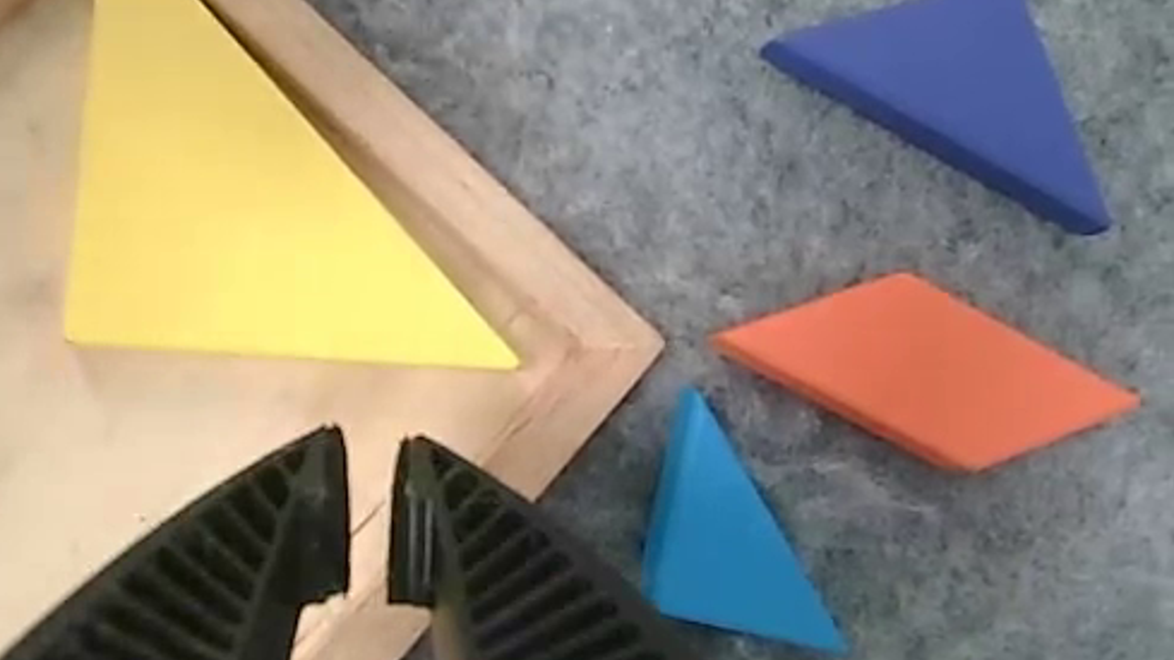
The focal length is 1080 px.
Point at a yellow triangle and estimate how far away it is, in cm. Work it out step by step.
Location: (217, 222)
Edge pixels: (77, 342), (316, 130)
Size in pixels = √((316 − 77)² + (342 − 130)²) = 319 px
Physical size ≈ 4.8 cm
Depth = focal length × physical size ÷ size in pixels = 1080 × 4.8 ÷ 319 = 16.3 cm
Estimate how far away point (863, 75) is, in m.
0.185
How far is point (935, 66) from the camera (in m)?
0.187
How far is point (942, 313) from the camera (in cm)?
17.8
